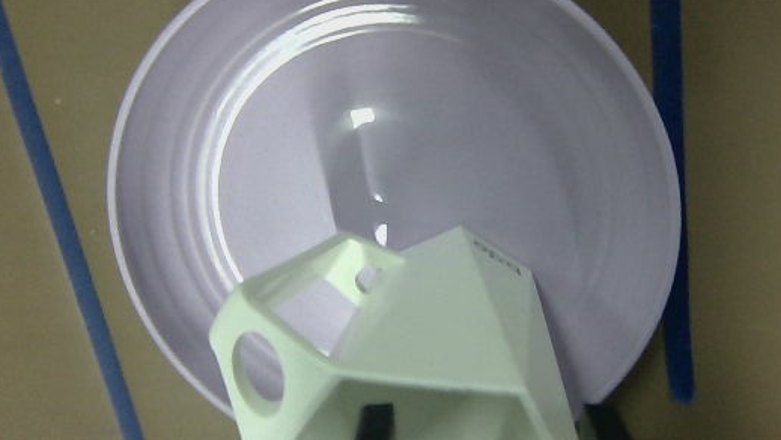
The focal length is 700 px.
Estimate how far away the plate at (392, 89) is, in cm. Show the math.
Real span ≈ 19.3 cm
Opposite edges: (109, 178), (673, 165)
Span in pixels = √((673 - 109)² + (178 - 165)²) = 564 px
Distance = focal length × real span / span in pixels = 700 × 19.3 / 564 = 24.0 cm
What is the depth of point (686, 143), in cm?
24.8
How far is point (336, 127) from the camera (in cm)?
25.3
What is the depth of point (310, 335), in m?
0.282
